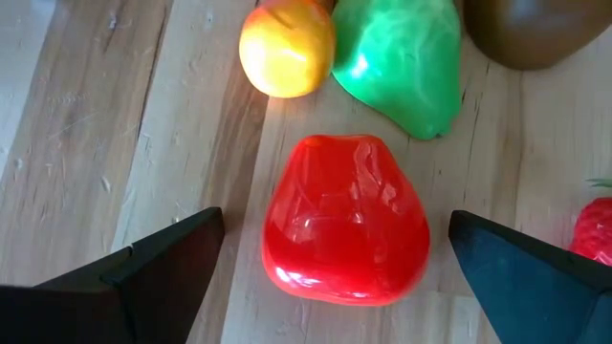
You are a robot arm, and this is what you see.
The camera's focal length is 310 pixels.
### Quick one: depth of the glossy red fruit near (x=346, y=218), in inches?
Close to 3.4 inches.

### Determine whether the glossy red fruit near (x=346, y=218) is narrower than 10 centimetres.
Yes

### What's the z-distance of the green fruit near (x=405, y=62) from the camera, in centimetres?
I'd say 9.8 centimetres.

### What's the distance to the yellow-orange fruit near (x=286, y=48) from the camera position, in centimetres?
Around 9.2 centimetres.

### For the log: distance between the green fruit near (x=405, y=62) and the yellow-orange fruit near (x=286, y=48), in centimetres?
Around 3.8 centimetres, point to point.

